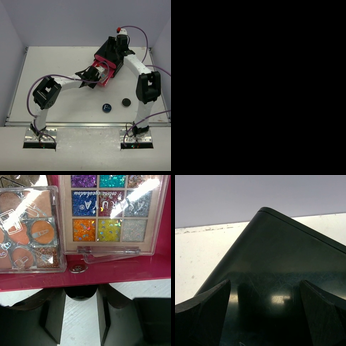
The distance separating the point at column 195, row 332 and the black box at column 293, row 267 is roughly 114 mm.
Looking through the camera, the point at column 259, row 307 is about 155 mm away.
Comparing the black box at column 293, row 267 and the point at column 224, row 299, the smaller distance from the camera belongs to the point at column 224, row 299.
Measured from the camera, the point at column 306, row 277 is 153 mm away.
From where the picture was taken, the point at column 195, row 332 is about 77 mm away.
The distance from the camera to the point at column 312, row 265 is 154 mm.
